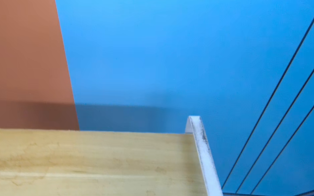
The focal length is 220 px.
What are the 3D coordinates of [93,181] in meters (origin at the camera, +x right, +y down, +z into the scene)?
(-0.059, 0.072, 0.196)

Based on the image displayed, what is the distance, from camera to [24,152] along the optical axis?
208 mm

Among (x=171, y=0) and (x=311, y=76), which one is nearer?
(x=171, y=0)

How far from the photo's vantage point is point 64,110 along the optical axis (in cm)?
38.7

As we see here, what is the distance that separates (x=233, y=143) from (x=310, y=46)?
19.7 centimetres

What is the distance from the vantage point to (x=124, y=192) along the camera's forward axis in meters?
0.192

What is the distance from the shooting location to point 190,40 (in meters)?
0.316

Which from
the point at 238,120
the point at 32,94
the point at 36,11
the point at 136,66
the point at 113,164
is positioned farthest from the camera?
the point at 238,120

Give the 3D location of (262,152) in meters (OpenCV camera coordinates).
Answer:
(0.203, 0.101, 0.469)

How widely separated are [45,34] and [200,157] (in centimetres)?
25.4

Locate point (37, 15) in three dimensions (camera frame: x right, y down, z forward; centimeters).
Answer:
(-15.9, -10.1, 28.3)

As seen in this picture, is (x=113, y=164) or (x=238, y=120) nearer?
(x=113, y=164)

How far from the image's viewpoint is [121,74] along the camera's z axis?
34.5 centimetres

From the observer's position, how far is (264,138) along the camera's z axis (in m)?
0.445

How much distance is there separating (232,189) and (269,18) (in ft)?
1.286

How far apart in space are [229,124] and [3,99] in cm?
40.7

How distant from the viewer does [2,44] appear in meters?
0.304

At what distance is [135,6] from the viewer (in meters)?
0.285

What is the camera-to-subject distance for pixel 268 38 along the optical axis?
0.322 metres

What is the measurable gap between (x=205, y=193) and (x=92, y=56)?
0.229m

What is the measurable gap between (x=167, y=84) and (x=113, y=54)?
0.311 feet

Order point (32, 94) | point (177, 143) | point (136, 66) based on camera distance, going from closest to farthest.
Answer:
point (177, 143) < point (136, 66) < point (32, 94)
